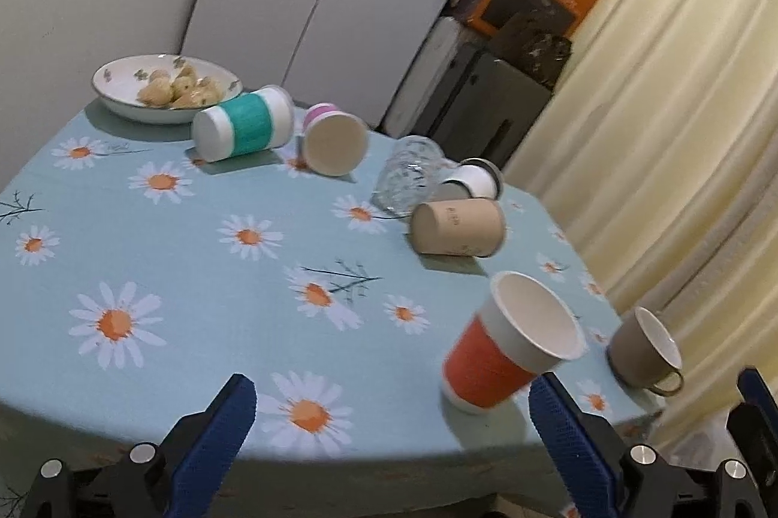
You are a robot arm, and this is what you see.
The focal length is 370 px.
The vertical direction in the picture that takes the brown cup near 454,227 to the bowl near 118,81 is up.
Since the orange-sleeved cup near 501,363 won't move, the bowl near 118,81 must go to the right in the image to meet it.
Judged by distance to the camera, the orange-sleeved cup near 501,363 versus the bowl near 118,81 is closer.
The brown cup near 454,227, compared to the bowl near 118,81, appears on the right side in the image.
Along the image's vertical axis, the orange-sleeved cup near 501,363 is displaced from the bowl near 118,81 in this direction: down.
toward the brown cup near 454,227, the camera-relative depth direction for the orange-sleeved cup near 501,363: farther
